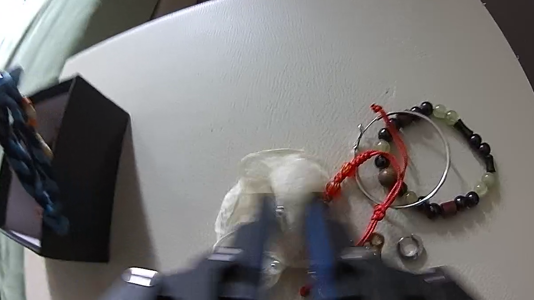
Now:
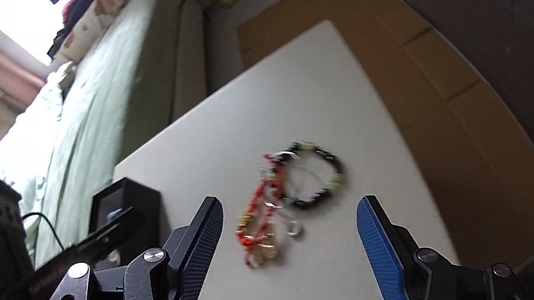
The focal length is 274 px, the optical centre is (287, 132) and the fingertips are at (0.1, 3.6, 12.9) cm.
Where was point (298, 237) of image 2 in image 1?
[413, 263]
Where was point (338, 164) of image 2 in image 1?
[490, 158]
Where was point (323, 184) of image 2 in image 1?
[467, 184]
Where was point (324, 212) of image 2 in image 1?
[463, 229]
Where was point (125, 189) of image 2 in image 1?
[75, 96]
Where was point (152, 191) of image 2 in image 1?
[117, 109]
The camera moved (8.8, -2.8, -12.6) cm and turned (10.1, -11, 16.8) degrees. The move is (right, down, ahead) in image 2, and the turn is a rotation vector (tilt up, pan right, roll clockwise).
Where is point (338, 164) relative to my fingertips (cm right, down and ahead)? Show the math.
In image 1: (490, 158)
Lens distortion: too large to triangulate
Depth: about 21.7 cm
Right of the camera = (x - centre x) * depth / focal length = (338 - 287) * 21.7 / 274 = 4.0 cm
Down from the camera = (y - centre y) * depth / focal length = (164 - 132) * 21.7 / 274 = 2.5 cm
From the fingertips = (right, down, depth) - fingertips = (4.0, 2.5, 21.7) - (0.1, 3.6, 12.9) = (3.9, -1.1, 8.8) cm
Between the fingers? no
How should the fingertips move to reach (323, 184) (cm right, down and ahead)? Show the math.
In image 1: (467, 184)
Lens distortion: too large to triangulate
Depth: about 22.0 cm
Right of the camera = (x - centre x) * depth / focal length = (323 - 287) * 22.0 / 274 = 2.9 cm
Down from the camera = (y - centre y) * depth / focal length = (184 - 132) * 22.0 / 274 = 4.2 cm
From the fingertips = (right, down, depth) - fingertips = (2.9, 4.2, 22.0) - (0.1, 3.6, 12.9) = (2.8, 0.6, 9.1) cm
Between the fingers? no
